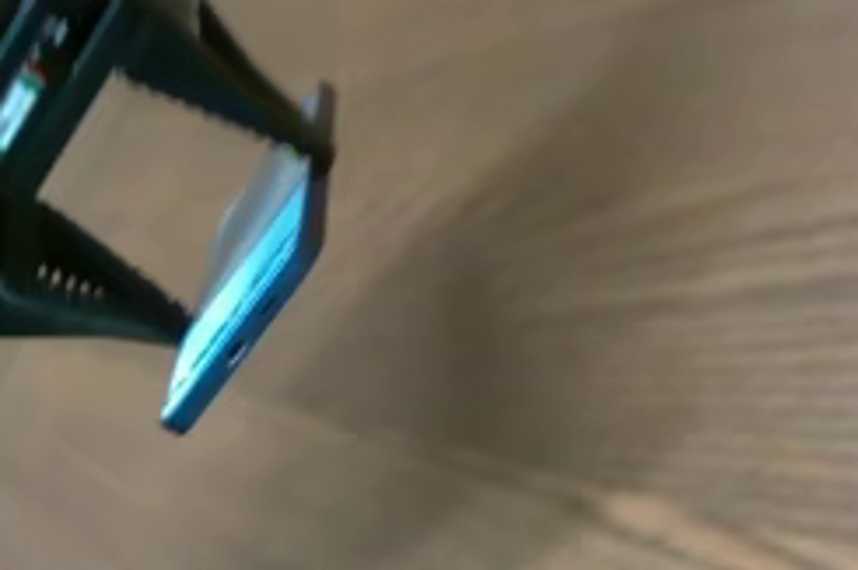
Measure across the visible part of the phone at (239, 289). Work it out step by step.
Physical size ≈ 8.6 cm
Opposite edges: (164, 422), (312, 164)
Size in the image = √((312 - 164)² + (422 - 164)²) = 297 px
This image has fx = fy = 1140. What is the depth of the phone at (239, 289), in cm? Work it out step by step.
Distance = focal length × physical size / size in the image = 1140 × 8.6 / 297 = 33.0 cm
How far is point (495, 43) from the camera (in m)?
0.580
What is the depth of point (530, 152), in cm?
51.5
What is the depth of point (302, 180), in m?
0.334
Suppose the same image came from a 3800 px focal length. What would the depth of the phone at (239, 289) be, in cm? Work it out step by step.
Distance = focal length × physical size / size in the image = 3800 × 8.6 / 297 = 110.0 cm
